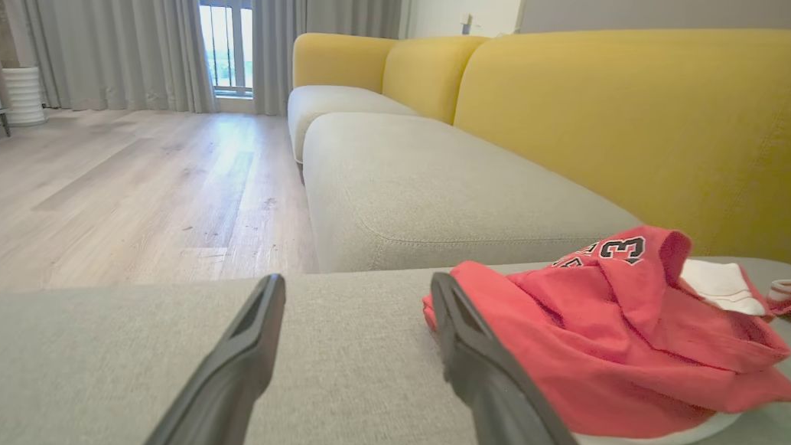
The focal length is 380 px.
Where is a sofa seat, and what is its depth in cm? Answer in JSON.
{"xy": [432, 185], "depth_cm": 67.3}
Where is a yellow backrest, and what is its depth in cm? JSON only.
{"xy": [653, 124], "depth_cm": 70.6}
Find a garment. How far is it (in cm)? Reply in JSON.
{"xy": [631, 346], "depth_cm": 21.2}
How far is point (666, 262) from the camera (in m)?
0.226
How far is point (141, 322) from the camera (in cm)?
29.1
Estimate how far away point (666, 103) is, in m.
0.679
